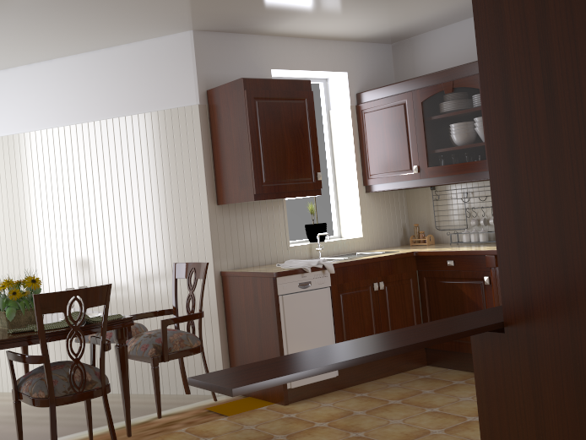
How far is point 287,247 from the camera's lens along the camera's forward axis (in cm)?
535

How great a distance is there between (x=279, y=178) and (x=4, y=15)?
1.92 m

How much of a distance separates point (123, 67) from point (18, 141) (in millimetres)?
1047

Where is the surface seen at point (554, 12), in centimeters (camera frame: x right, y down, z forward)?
(69, -55, 201)

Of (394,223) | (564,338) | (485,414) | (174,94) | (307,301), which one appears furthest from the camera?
(394,223)

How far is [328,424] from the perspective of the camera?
4103 mm

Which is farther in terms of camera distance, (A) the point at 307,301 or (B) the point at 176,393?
(B) the point at 176,393

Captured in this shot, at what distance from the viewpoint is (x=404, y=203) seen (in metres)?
6.11

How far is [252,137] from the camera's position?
4.65 m

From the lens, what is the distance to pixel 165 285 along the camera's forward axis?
201 inches

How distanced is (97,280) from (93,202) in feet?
1.85

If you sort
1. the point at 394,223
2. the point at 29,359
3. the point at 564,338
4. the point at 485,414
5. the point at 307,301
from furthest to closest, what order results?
the point at 394,223
the point at 307,301
the point at 29,359
the point at 485,414
the point at 564,338

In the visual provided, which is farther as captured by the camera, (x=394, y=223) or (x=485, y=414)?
(x=394, y=223)

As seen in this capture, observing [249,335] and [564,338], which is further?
[249,335]

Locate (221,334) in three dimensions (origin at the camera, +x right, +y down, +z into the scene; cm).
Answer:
(-48, 77, 498)

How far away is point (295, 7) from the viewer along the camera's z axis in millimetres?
4668

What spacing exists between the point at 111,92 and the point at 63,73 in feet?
1.44

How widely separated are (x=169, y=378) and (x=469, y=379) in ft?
6.52

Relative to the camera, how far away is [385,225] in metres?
5.96

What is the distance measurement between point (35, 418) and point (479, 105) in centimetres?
351

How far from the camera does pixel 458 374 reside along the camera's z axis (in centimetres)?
502

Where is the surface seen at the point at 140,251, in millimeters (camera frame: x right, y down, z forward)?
(-1063, 218, 5149)

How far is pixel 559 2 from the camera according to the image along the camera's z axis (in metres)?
2.00
